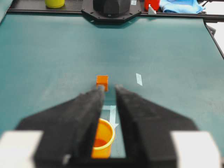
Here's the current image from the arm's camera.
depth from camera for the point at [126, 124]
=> 11.7 centimeters
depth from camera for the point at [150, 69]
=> 56.3 centimeters
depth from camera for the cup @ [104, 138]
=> 38.9 centimeters
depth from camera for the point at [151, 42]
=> 66.5 centimeters
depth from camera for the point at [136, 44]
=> 65.5 centimeters
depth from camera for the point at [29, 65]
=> 56.3 centimeters
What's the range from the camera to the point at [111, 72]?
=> 55.0 centimeters
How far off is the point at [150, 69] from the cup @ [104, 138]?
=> 24.6 centimeters
